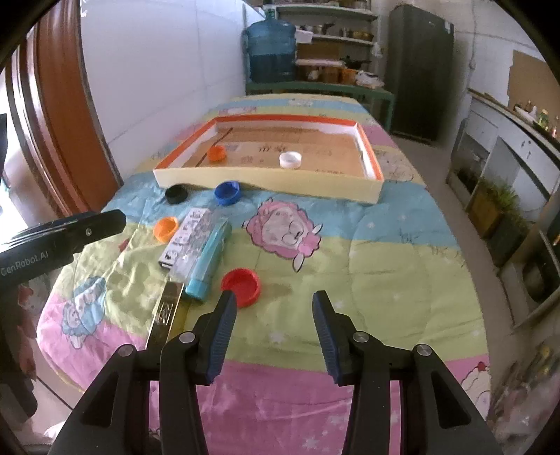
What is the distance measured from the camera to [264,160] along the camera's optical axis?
1.010 feet

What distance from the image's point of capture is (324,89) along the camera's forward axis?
91.0 centimetres

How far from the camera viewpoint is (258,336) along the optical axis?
0.146m

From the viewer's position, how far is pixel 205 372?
2.41 inches

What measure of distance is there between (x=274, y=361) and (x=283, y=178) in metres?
0.186

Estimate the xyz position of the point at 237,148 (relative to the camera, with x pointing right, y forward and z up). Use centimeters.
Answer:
(-6.7, 33.8, 15.2)

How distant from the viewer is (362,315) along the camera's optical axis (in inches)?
6.00

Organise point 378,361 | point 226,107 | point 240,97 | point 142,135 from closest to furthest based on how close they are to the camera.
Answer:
point 378,361 < point 142,135 < point 226,107 < point 240,97

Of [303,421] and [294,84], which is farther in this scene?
[294,84]

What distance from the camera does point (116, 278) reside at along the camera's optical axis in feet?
0.586

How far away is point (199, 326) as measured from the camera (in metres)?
0.085

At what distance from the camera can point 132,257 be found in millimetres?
196

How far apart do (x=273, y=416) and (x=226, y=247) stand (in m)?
0.152

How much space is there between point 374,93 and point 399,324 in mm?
1179

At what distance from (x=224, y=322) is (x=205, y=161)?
0.956 ft

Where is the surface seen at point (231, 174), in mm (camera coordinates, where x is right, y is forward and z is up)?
(-54, 245, 76)

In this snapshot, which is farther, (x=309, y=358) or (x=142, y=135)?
(x=142, y=135)
